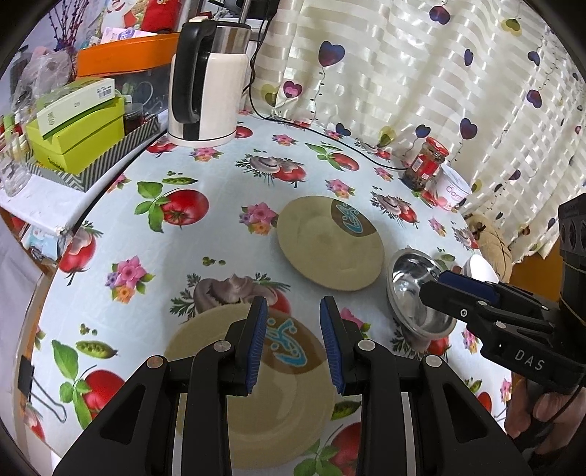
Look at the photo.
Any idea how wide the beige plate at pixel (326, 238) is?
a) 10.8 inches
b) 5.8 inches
b
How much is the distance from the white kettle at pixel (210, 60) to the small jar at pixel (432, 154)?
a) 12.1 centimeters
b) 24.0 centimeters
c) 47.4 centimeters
c
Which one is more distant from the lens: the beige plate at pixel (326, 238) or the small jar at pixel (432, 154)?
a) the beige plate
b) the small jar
b
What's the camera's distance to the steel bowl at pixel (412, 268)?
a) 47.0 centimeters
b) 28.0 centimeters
b
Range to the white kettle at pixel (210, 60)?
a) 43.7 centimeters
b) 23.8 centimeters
b
